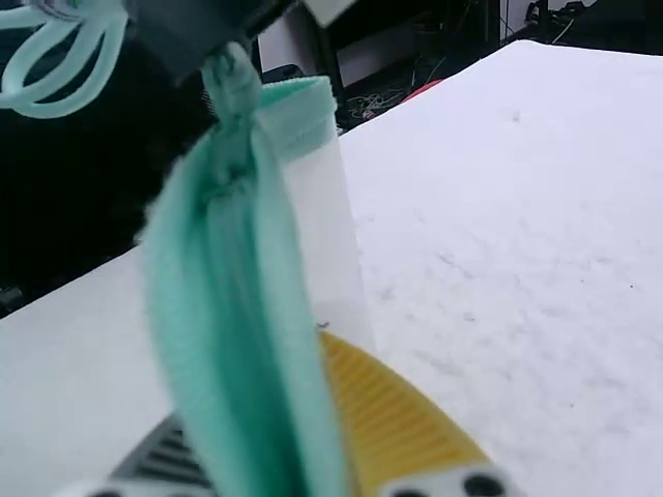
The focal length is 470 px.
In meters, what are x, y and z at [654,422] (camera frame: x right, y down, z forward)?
(0.169, 0.092, 0.245)

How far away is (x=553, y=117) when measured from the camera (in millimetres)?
516

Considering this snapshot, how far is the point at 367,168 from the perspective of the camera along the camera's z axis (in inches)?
20.36

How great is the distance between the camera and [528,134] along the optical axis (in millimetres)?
501

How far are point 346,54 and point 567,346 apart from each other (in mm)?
2273

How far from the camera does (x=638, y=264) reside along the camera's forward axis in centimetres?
33.0

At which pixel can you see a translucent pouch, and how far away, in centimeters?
[325,249], 42.6 centimeters

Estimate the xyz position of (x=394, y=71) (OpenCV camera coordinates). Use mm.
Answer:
(326, -932, 2478)

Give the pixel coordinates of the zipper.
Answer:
(243, 341)

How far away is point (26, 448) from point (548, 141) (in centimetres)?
52.5

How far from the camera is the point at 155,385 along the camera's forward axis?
0.344m

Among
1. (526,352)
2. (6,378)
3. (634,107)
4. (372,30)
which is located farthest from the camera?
(372,30)

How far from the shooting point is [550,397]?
10.67 inches

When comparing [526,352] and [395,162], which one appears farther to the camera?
[395,162]

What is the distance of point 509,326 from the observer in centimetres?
31.5

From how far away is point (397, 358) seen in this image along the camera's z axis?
0.316 m

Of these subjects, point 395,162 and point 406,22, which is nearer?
point 395,162

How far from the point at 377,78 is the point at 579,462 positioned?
8.046ft

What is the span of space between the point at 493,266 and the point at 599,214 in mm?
101
